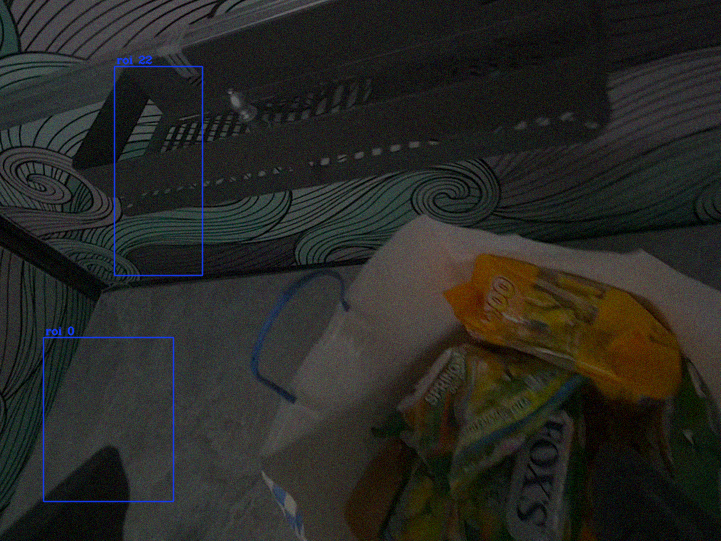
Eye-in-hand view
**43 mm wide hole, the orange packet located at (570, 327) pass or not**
no

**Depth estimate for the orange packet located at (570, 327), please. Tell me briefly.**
Estimated at 357 mm.

